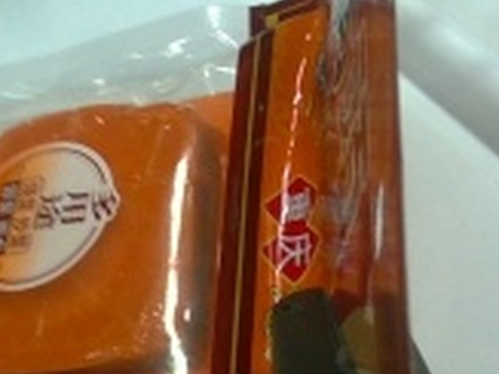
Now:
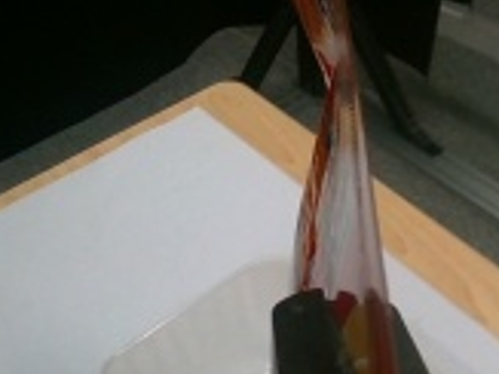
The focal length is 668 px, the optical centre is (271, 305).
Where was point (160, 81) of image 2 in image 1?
out of view
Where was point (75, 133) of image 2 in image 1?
out of view
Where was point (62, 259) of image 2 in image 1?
out of view
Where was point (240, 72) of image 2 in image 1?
out of view
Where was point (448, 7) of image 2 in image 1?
out of view
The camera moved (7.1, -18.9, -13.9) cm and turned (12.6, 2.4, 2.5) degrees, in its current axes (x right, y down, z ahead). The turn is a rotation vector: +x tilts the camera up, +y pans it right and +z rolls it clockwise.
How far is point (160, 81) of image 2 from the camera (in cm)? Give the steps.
Same point in image 1: out of view, so can't triangulate
Estimated depth ~ 158.5 cm
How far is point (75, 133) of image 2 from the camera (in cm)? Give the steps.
Same point in image 1: out of view, so can't triangulate
Estimated depth ~ 147.3 cm
